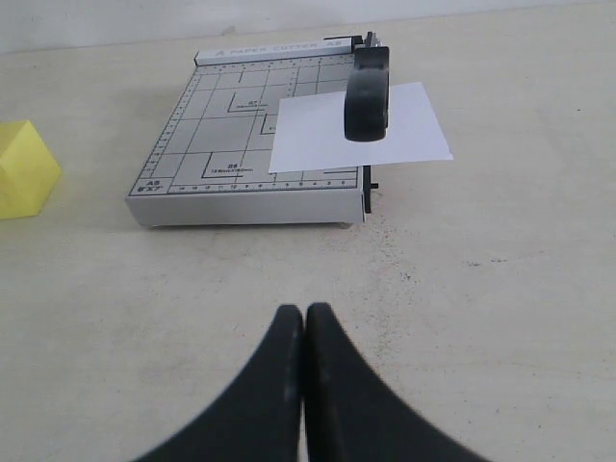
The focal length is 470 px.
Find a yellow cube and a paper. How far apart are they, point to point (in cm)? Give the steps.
Yellow cube: pixel (31, 170), depth: about 41.2 cm
Paper: pixel (311, 141), depth: about 37.3 cm
Offset in the image plane: about 24.2 cm
Depth offset = 41.2 - 37.3 = 3.9 cm
Straight-line distance = sqrt(offset in the image plane^2 + depth offset^2) = sqrt(24.2^2 + 3.9^2) = 24.5 cm
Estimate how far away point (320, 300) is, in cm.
31.0
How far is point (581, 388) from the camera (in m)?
0.249
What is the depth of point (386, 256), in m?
0.329
